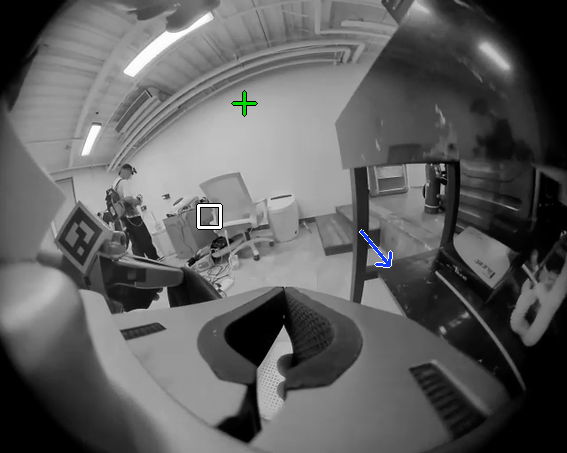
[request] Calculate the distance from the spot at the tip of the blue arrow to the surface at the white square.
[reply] ~2.11 m.
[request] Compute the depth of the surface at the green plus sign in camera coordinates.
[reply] ~1.64 m.
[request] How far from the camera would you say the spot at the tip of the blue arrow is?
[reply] ~0.41 m.
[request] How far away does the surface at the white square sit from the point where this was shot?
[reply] ~1.85 m.
